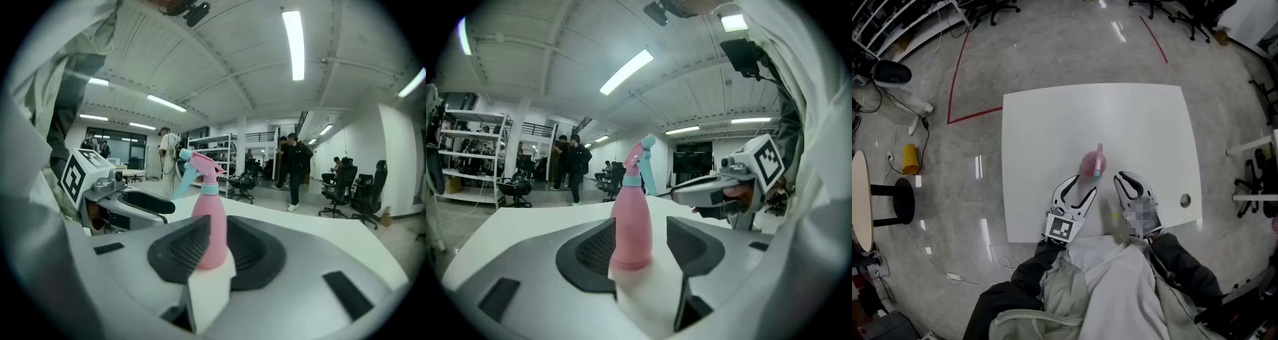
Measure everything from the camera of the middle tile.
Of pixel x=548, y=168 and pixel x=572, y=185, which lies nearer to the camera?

pixel x=572, y=185

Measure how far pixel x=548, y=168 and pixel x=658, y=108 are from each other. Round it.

about 4.5 meters

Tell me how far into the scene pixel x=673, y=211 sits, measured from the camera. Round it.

about 0.5 meters

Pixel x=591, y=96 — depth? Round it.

about 2.2 meters

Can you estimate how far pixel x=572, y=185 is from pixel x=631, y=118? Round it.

about 2.8 meters

